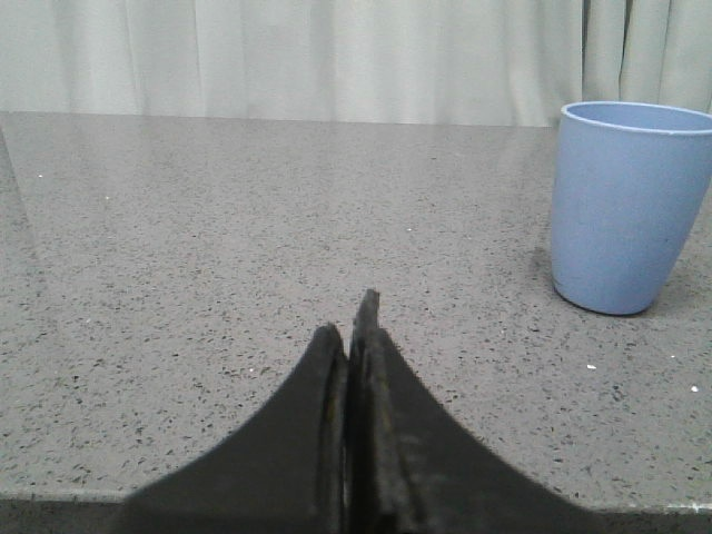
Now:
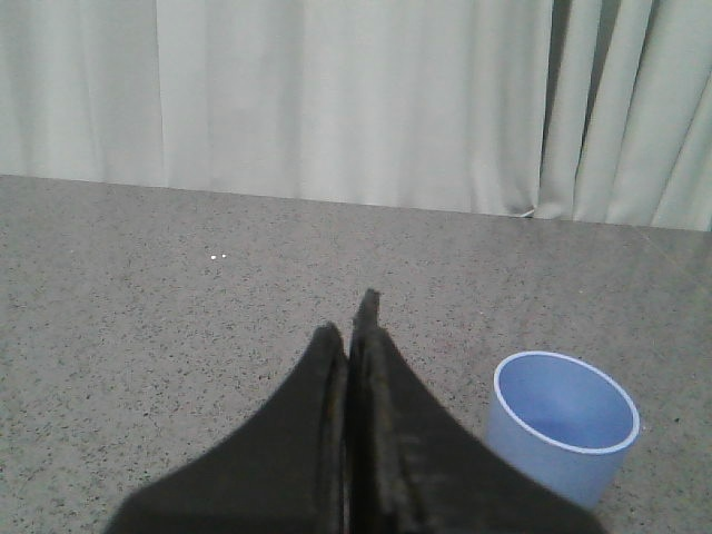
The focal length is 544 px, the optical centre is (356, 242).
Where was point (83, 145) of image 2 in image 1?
[124, 76]
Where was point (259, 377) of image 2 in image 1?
[307, 215]
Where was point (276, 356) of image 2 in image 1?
[323, 204]
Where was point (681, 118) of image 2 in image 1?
out of view
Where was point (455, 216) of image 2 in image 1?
[496, 127]
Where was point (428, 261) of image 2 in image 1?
[473, 152]
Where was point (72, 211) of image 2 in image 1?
[115, 129]
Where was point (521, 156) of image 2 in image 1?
[561, 58]
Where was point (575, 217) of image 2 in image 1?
hidden
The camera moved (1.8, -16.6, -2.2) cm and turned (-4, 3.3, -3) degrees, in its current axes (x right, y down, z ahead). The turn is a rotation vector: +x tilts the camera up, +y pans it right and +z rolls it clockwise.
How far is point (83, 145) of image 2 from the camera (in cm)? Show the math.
Match in image 1: (124, 76)
Lens distortion: small
Without the rotation = (124, 76) rotated by (4, -3.3, 3) degrees = (90, 15)
Parallax in y = 15 - 145 = -130 px
Pixels from centre = 15 - 242 = -227 px
Depth = (focal length * move down - pixels from centre * move ahead) / parallax = (544 * (-16.6) - (-227) * (-2.2)) / (-130) = (-9030.4 - 499.4) / (-130) = -9529.8 / (-130) = 73.3 cm
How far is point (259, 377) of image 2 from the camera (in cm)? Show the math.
Match in image 1: (307, 215)
Lens distortion: small
Without the rotation = (307, 215) rotated by (4, -3.3, 3) degrees = (277, 173)
Parallax in y = 173 - 377 = -204 px
Pixels from centre = 173 - 242 = -69 px
Depth = (focal length * move down - pixels from centre * move ahead) / parallax = (544 * (-16.6) - (-69) * (-2.2)) / (-204) = (-9030.4 - 151.8) / (-204) = -9182.2 / (-204) = 45.0 cm
